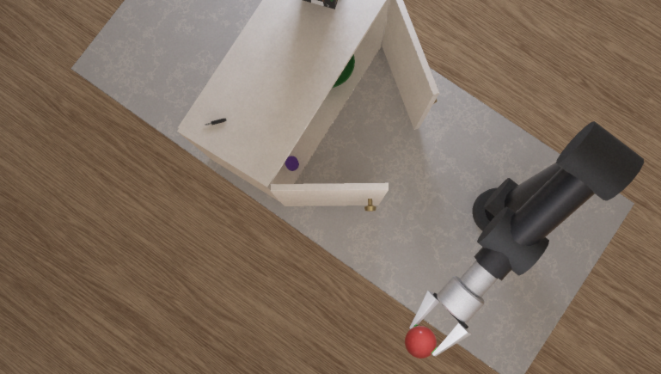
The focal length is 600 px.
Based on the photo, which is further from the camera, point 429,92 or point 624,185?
point 429,92

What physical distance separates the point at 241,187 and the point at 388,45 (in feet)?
1.686

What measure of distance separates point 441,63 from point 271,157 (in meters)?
1.347

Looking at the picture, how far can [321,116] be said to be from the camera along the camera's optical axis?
1.542 metres

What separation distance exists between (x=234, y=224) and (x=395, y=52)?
43.65 inches

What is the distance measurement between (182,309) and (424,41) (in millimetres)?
1396

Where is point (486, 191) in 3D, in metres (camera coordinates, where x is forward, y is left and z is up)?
(1.494, -0.388, -0.011)

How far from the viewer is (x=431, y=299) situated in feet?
3.878

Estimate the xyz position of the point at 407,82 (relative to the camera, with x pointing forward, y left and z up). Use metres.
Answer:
(1.434, -0.183, 0.249)

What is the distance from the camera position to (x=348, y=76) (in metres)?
1.514

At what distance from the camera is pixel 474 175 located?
153.2cm

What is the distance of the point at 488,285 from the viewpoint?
3.712 ft

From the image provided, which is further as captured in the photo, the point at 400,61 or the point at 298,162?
the point at 298,162

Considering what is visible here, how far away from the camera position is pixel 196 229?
2.296 m

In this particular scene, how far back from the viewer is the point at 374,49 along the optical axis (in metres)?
1.563

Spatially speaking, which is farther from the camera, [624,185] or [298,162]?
[298,162]

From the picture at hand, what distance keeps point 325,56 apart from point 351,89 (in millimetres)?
315

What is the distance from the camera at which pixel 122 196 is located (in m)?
2.317

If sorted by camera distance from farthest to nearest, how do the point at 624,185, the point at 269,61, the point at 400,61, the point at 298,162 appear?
the point at 298,162, the point at 400,61, the point at 269,61, the point at 624,185

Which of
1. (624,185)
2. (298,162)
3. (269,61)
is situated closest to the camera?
(624,185)

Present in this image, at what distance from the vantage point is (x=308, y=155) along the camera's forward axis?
5.018 feet

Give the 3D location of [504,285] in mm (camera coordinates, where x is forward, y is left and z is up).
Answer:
(1496, -435, -244)

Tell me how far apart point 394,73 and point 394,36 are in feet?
0.533
